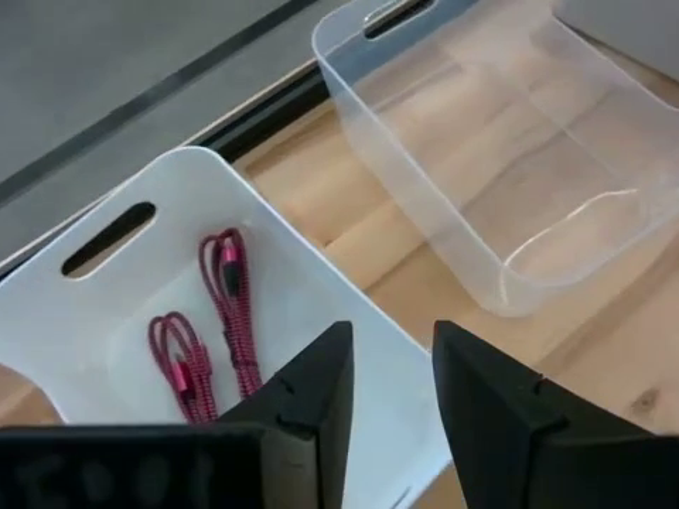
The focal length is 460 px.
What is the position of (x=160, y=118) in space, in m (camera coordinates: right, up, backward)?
(-0.540, 0.414, -1.400)

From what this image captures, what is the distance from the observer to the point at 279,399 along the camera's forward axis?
0.223ft

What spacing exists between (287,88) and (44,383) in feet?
0.76

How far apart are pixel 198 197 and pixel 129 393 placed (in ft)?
0.39

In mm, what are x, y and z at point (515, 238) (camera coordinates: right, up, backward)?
(105, 10, -270)

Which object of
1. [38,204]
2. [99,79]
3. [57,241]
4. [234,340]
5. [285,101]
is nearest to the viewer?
[57,241]

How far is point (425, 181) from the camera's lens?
0.27 m

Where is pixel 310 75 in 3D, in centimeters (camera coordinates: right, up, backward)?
(-2.0, 12.6, -32.3)

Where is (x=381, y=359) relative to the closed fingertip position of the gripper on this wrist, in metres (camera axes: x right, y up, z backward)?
(0.010, -0.038, -0.142)

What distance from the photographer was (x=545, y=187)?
11.07 inches

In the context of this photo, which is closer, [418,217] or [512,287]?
[512,287]

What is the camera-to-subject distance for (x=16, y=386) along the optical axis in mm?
278

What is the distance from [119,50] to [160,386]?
64.28 inches

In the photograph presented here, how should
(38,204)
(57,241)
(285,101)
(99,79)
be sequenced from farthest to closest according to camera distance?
(99,79) > (38,204) > (285,101) > (57,241)

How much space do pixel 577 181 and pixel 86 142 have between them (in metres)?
1.47

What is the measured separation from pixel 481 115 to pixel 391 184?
0.271 ft

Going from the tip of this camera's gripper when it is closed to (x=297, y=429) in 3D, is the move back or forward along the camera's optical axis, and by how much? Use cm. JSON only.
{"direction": "back", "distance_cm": 5.0}

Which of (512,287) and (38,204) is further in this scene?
(38,204)

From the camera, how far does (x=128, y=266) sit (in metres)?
0.26

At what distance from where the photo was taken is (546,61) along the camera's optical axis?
32.1cm

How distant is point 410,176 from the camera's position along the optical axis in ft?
0.91

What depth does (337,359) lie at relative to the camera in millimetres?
83

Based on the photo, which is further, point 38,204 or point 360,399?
point 38,204

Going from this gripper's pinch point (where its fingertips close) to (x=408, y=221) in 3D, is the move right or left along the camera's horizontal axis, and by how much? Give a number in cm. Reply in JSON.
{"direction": "right", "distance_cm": 3.0}

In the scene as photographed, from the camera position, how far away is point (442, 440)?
0.23 m

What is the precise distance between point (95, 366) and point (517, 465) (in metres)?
0.26

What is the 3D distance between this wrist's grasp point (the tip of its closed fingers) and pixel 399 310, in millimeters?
156
